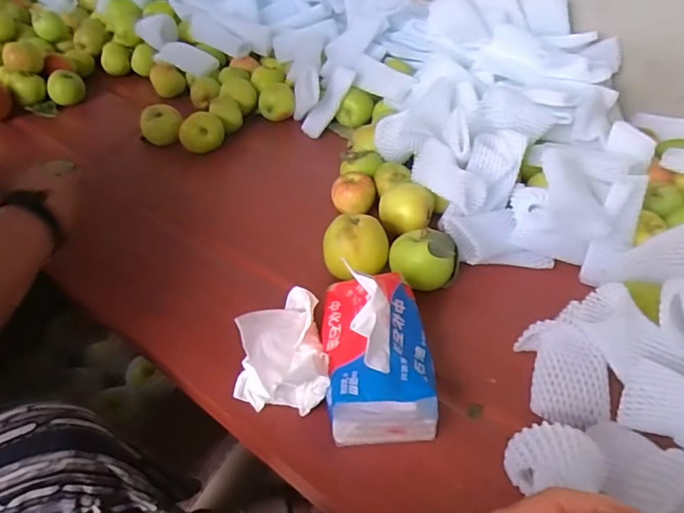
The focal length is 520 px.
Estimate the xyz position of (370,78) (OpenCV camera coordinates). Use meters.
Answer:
(0.046, -0.285, 0.837)

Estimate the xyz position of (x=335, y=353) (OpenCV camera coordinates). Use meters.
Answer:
(-0.006, 0.088, 0.473)

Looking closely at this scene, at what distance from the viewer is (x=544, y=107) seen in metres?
0.68

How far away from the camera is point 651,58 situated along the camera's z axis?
0.78 meters

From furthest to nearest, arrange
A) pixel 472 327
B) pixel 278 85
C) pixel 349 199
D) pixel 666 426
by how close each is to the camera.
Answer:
pixel 278 85, pixel 349 199, pixel 472 327, pixel 666 426

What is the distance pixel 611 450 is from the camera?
399 mm

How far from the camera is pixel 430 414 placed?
0.43 m

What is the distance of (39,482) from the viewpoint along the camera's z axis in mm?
392

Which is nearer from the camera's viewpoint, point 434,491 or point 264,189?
point 434,491

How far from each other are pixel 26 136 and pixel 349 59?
577 mm

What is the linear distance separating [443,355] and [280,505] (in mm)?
420

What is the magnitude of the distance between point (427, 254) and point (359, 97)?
41.0 cm

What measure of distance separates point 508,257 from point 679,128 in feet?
1.39

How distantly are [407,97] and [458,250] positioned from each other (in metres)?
0.34

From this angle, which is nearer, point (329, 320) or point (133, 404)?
point (329, 320)

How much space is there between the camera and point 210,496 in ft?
2.76

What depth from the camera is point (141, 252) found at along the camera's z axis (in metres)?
0.60

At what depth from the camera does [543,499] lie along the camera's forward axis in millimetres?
284

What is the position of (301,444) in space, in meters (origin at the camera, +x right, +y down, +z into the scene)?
(-0.036, 0.169, 0.472)

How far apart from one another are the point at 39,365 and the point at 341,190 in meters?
0.57

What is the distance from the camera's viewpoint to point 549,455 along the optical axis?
1.220 feet

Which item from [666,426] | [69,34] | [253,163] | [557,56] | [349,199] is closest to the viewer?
[666,426]
